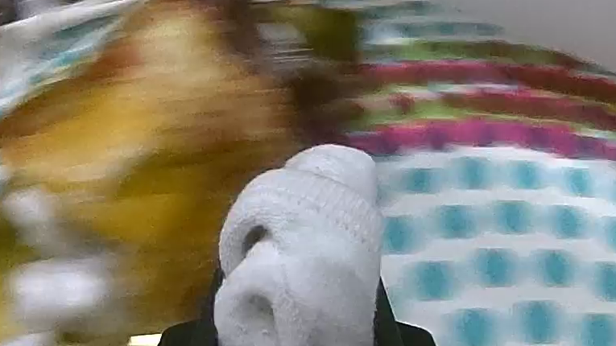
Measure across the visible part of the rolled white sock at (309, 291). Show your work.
Actual size ≈ 3.0 cm
Edges: (221, 283), (376, 298)
Apparent size = sqrt((376 - 221)^2 + (298 - 283)^2) = 156 px
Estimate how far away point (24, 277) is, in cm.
22.0
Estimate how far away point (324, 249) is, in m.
0.091
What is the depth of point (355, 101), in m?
0.346
